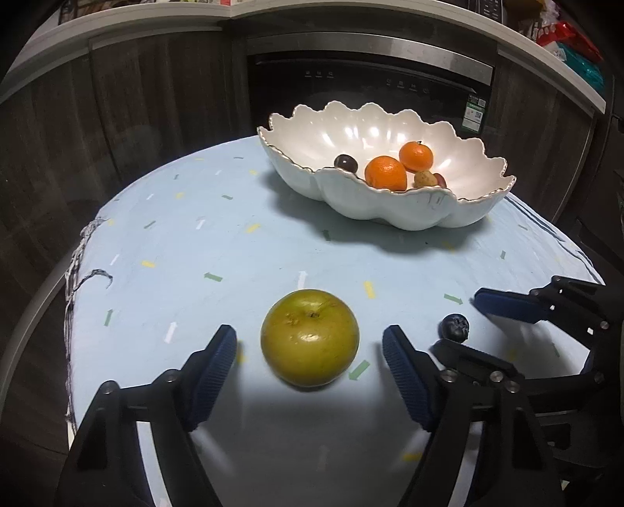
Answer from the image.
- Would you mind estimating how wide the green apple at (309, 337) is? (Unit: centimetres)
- about 4.6 centimetres
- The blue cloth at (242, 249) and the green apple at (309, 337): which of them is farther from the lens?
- the blue cloth
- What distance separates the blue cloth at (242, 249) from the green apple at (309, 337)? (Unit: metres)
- about 0.113 metres
